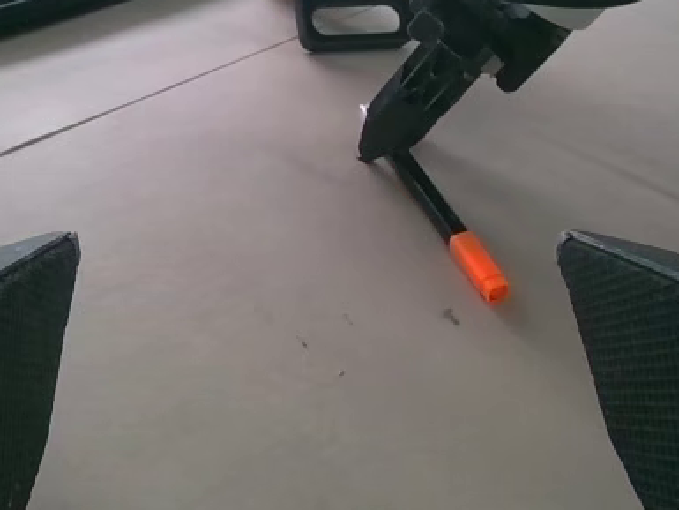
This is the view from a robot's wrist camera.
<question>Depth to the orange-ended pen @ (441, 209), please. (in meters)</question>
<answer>0.30 meters.</answer>
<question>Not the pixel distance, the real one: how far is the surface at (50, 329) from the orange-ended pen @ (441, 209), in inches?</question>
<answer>9 inches.</answer>
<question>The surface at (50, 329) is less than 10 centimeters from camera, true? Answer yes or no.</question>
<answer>Yes.</answer>
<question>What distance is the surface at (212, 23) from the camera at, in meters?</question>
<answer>0.46 meters.</answer>
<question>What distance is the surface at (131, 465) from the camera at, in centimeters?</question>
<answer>19 centimeters.</answer>
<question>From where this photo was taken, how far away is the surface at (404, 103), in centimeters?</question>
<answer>30 centimeters.</answer>
